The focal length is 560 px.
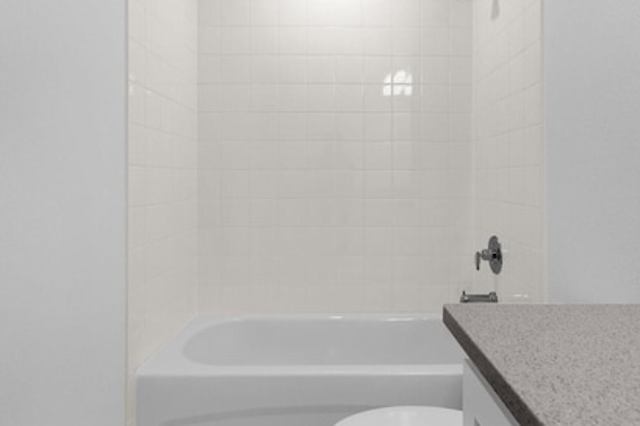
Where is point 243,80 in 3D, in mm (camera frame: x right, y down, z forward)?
(-390, -680, 2904)

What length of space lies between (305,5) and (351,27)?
257 mm

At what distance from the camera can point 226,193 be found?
2.93 m

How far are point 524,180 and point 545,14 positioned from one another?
596mm

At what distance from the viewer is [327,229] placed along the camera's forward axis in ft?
9.64

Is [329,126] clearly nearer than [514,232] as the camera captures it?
No

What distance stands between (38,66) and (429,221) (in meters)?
2.02

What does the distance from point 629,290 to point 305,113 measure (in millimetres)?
1918

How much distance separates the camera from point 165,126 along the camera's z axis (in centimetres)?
242

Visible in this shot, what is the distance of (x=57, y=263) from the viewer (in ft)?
4.96

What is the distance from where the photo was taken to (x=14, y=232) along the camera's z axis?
1303mm

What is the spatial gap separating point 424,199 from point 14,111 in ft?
6.71

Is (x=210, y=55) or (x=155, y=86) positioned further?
(x=210, y=55)

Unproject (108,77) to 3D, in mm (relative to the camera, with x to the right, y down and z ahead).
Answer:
(-681, -439, 1851)

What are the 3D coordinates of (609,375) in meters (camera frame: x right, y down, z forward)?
(0.31, 0.17, 0.59)

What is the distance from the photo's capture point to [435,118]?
2.90 meters

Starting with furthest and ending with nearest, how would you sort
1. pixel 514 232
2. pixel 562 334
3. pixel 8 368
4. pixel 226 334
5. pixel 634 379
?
1. pixel 226 334
2. pixel 514 232
3. pixel 8 368
4. pixel 562 334
5. pixel 634 379

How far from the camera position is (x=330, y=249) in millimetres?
2942

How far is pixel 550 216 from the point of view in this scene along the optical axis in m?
1.86

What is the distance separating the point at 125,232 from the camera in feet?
6.56

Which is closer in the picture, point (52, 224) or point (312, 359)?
point (52, 224)

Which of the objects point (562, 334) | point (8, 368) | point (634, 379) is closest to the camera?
point (634, 379)

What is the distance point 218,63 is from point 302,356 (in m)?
1.54
